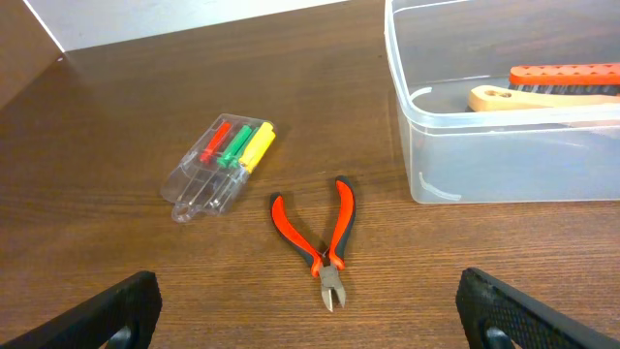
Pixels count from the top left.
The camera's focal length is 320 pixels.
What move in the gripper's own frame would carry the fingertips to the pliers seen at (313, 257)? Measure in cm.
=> 0.2 centimeters right; 8.1 centimeters down; 10.7 centimeters forward
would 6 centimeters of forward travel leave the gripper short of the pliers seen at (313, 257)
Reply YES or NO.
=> YES
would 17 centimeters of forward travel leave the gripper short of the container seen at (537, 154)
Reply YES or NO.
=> NO
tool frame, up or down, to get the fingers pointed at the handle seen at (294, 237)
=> Down
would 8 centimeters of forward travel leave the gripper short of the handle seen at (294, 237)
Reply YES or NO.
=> YES
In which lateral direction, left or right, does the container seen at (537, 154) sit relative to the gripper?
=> Right
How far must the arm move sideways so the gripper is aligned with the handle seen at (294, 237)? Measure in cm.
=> 1.2 centimeters left
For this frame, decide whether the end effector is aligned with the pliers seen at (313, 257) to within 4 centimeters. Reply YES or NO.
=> NO
